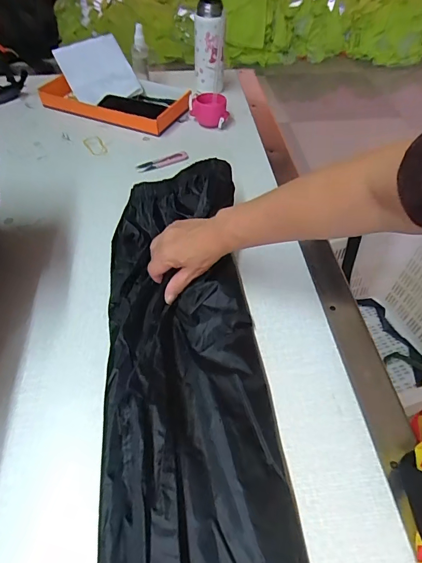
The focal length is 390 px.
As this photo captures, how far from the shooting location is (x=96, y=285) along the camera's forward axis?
54.2cm

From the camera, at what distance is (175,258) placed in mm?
490

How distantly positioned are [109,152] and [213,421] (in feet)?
1.954

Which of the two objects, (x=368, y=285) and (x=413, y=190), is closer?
(x=413, y=190)

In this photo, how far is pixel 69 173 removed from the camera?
0.713 metres

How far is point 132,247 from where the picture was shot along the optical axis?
564mm

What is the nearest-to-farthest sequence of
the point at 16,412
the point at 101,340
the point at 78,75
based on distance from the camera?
the point at 16,412, the point at 101,340, the point at 78,75

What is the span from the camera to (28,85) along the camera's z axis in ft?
3.154

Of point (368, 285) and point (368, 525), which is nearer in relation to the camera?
point (368, 525)

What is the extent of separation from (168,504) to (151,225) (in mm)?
382

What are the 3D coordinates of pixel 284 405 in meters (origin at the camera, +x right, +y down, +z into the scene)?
(0.082, 0.139, 0.433)

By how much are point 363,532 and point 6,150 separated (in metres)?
0.851

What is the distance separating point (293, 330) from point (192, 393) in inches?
6.41

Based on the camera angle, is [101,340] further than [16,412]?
Yes

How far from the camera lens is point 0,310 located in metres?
0.524

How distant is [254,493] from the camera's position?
0.342m

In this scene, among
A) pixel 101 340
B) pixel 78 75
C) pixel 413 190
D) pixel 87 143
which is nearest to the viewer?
pixel 413 190

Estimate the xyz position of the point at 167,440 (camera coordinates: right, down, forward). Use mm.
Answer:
(-40, 146, 355)

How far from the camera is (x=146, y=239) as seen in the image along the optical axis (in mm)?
578

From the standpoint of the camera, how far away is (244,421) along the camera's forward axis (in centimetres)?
38.8

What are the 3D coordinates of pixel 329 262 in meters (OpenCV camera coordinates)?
(0.179, -0.029, 0.582)

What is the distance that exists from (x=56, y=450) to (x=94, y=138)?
0.621 metres

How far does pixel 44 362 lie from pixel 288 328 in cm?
30.5
